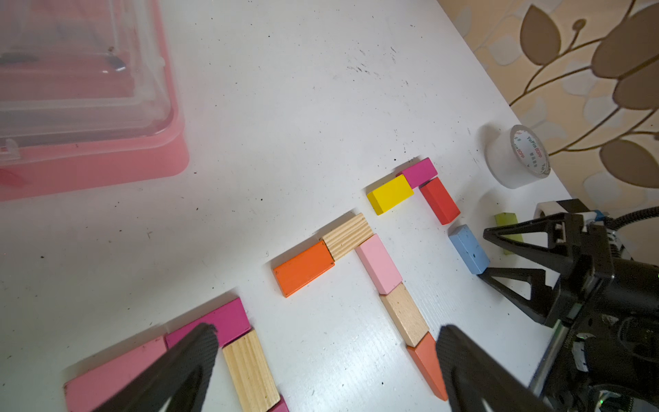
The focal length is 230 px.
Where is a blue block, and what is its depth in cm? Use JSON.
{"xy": [472, 253], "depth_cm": 32.1}
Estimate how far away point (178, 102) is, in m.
0.181
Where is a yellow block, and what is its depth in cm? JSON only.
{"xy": [394, 191], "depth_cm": 30.3}
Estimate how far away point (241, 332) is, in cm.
20.0
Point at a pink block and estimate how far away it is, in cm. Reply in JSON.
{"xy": [376, 259], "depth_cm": 26.5}
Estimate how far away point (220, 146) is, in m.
0.258
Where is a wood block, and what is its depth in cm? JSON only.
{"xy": [259, 397], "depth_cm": 19.2}
